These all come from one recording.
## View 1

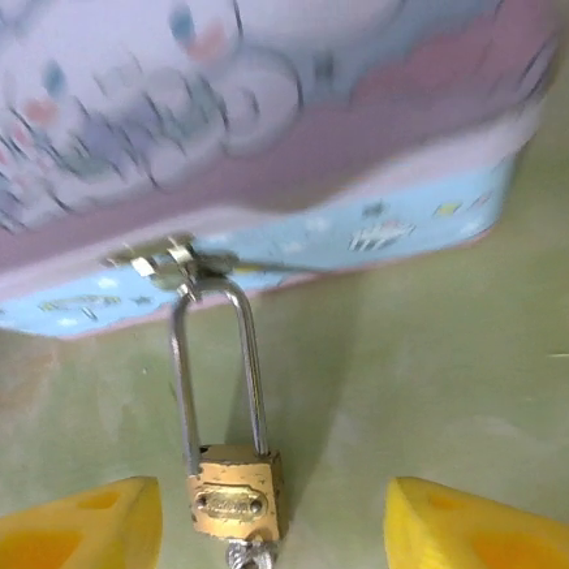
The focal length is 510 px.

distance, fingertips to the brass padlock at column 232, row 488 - 60 millimetres
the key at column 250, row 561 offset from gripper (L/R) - 6 millimetres to the left
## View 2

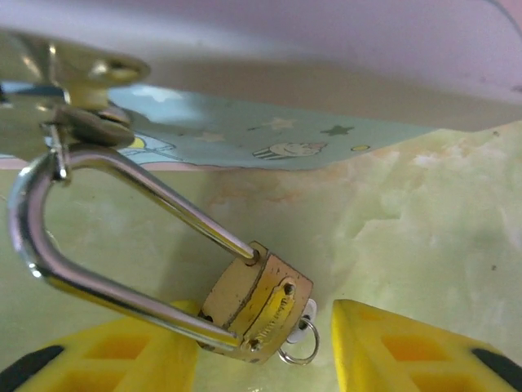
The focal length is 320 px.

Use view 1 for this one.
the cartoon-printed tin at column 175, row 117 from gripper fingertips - 75 millimetres
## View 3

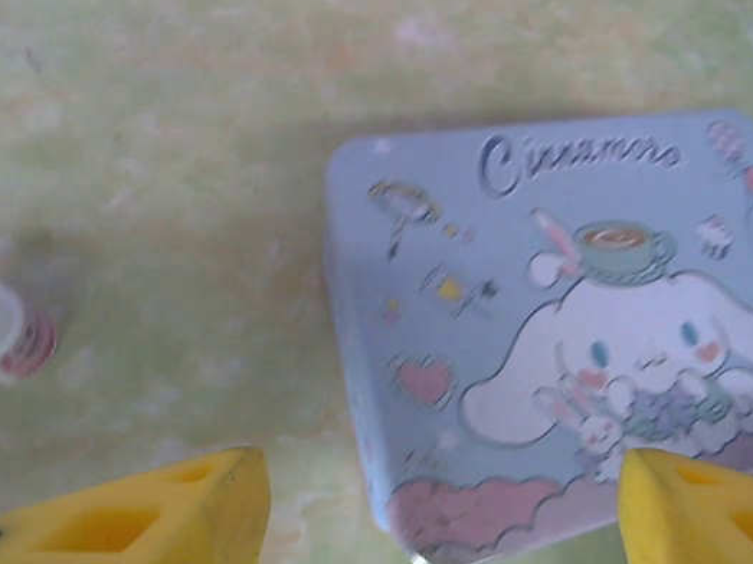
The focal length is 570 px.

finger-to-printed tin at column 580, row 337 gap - 92 millimetres
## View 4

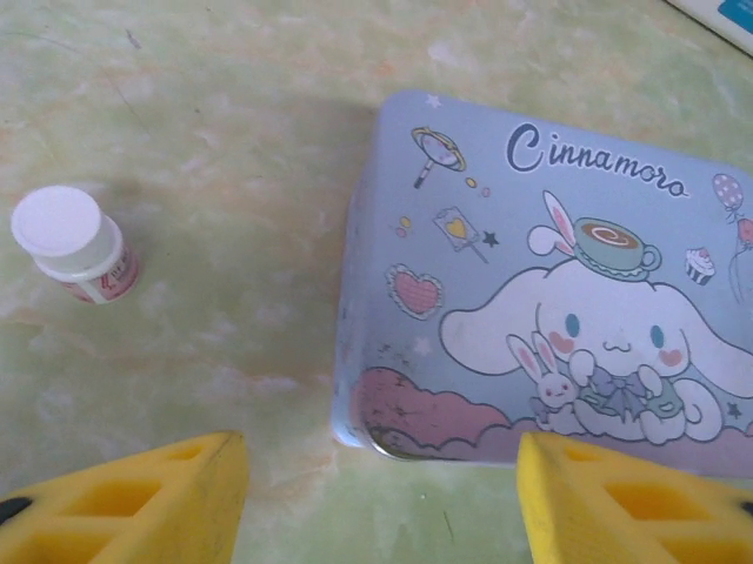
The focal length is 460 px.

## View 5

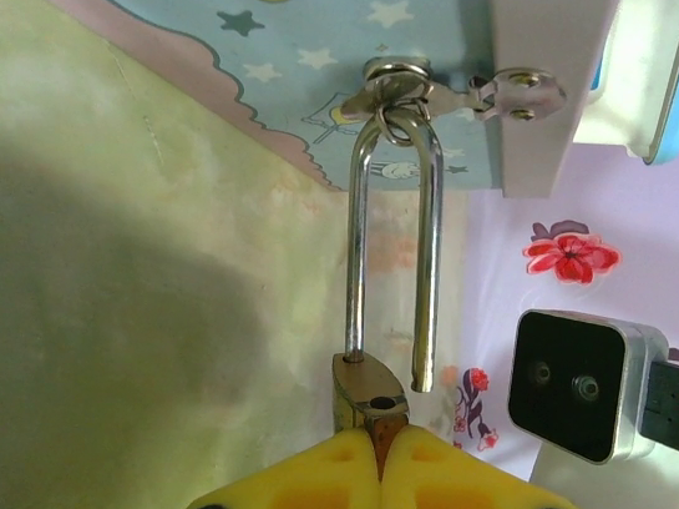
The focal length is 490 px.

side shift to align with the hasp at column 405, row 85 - 4 millimetres to the right
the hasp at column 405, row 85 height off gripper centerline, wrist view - 61 millimetres up
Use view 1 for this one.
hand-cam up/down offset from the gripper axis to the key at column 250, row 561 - 73 millimetres down
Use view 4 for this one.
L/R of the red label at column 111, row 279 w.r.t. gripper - left
